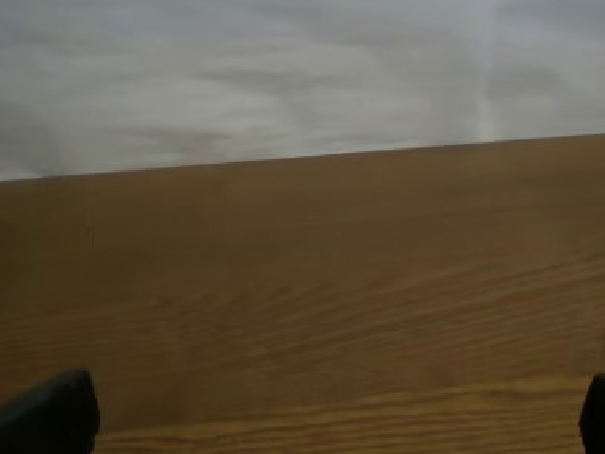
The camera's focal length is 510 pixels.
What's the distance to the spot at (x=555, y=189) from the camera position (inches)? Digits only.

20.6

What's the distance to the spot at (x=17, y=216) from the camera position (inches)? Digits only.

21.8

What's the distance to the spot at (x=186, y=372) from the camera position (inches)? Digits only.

13.5

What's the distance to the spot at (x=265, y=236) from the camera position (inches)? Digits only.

19.0

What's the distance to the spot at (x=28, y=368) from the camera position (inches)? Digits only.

14.0

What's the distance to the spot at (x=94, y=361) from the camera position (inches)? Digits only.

14.1

